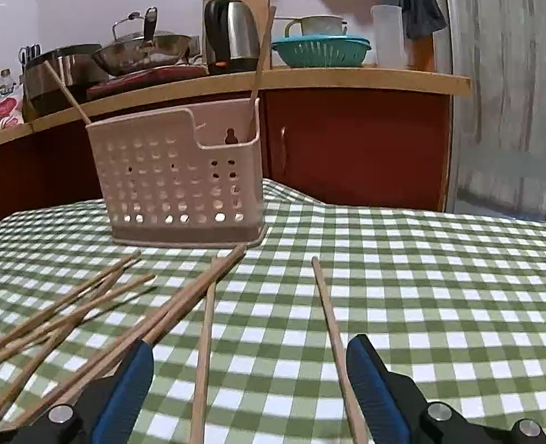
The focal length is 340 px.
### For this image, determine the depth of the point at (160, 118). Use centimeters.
30 centimeters

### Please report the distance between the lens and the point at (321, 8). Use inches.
40 inches

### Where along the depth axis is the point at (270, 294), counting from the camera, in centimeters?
27 centimeters

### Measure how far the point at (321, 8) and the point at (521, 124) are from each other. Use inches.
39 inches

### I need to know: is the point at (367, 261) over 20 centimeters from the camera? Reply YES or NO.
YES

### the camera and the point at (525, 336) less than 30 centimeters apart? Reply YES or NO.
YES

